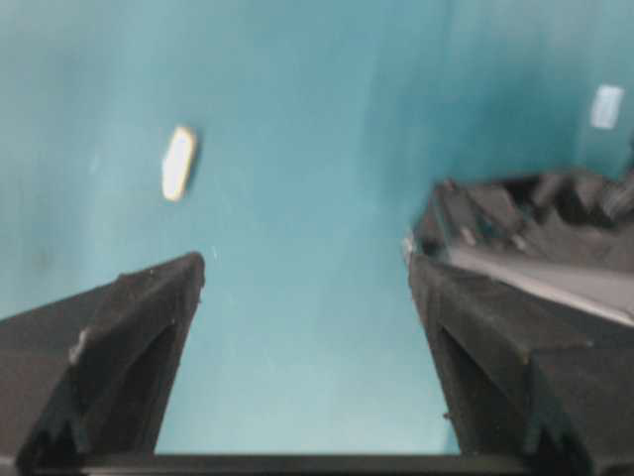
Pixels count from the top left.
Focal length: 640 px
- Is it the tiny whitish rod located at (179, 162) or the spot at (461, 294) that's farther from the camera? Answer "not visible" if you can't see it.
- the tiny whitish rod located at (179, 162)
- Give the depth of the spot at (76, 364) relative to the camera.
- 8.9cm
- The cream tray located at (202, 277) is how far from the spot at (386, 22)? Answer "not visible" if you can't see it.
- not visible
